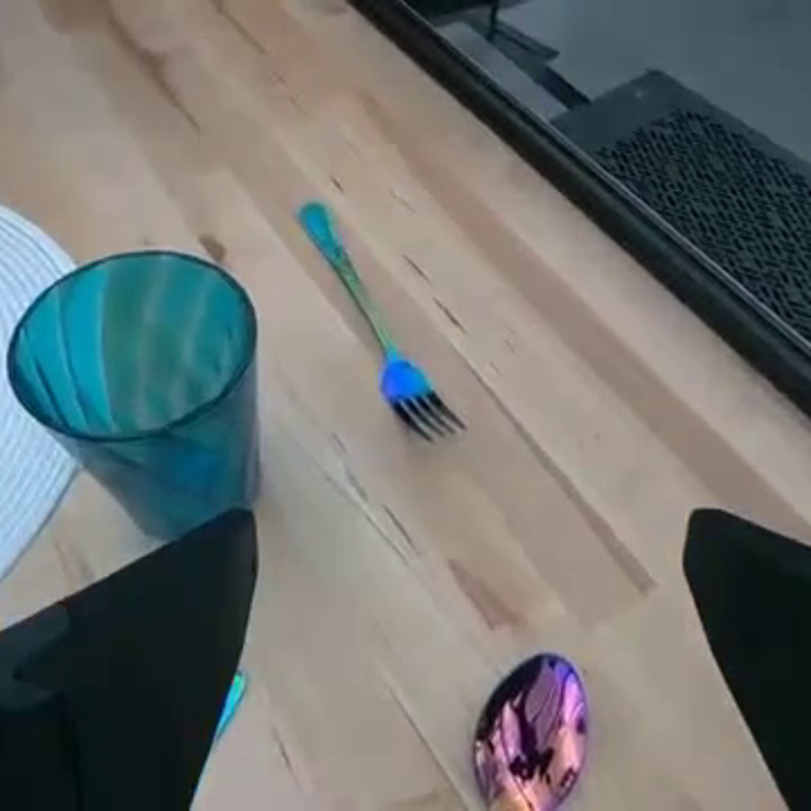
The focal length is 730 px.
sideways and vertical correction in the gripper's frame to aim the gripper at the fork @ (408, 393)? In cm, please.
In the gripper's own frame, pointing the fingers straight at the fork @ (408, 393) calls for a shift of 0.6 cm to the left and 7.1 cm down.
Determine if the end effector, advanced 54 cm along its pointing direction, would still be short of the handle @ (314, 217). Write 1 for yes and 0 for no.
0
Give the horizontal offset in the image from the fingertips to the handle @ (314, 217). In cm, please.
For the handle @ (314, 217): 6.6 cm to the left.
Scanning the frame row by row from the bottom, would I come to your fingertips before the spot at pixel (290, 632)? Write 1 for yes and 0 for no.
0.
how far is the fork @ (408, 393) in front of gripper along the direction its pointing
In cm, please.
26.5 cm more.
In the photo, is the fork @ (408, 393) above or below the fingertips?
In the photo, the fork @ (408, 393) is above the fingertips.
